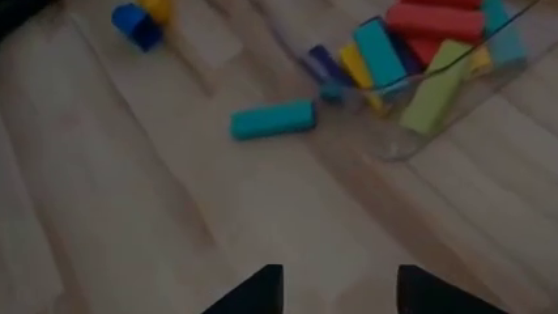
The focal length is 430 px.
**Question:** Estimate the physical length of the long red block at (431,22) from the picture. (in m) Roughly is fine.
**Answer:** 0.08 m

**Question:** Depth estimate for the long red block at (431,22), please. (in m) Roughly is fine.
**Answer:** 0.34 m

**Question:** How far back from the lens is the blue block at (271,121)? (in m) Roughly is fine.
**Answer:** 0.37 m

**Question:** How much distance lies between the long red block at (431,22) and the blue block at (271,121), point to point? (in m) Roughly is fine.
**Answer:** 0.15 m

